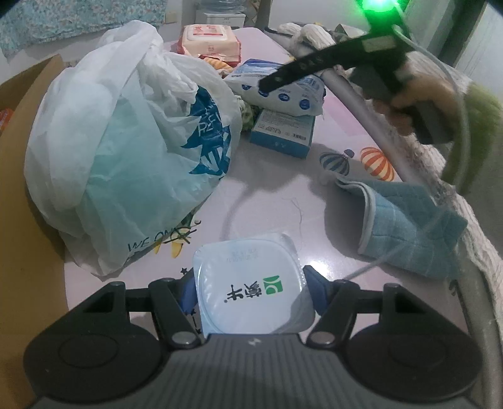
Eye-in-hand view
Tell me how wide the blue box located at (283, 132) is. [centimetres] 7.1 cm
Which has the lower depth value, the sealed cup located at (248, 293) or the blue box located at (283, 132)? the sealed cup
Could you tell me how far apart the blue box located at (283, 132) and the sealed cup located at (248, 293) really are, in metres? 0.197 m
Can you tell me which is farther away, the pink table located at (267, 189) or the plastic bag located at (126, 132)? the pink table
